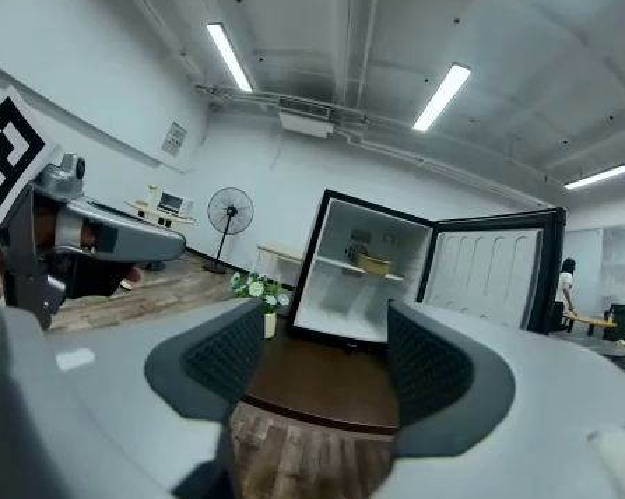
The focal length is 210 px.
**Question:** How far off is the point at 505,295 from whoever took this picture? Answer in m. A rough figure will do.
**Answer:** Around 0.35 meters

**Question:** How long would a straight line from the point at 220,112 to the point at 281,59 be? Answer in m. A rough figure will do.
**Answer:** Around 2.17 meters

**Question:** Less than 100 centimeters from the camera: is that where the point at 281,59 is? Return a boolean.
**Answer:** False

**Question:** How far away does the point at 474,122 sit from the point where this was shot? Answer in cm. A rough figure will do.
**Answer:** Around 265 centimeters

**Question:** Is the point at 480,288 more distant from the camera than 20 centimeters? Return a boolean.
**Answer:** True

